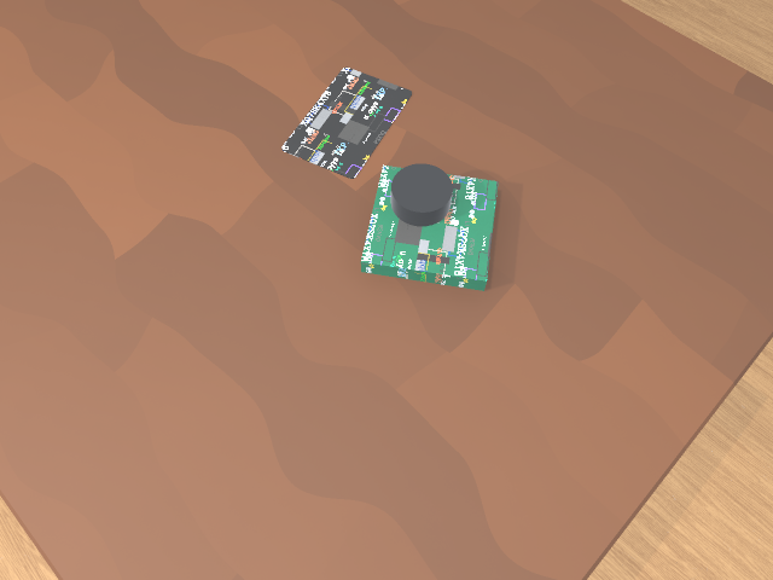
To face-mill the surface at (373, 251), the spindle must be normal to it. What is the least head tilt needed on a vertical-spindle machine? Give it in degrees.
About 0 deg
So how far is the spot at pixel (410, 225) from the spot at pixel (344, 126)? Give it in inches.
About 3.8 inches
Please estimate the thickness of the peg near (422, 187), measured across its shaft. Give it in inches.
About 1.4 inches
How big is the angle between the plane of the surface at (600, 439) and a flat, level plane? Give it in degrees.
About 0 deg
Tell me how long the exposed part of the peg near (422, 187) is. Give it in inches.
About 0.5 inches
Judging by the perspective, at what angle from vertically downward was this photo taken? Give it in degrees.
About 29 deg
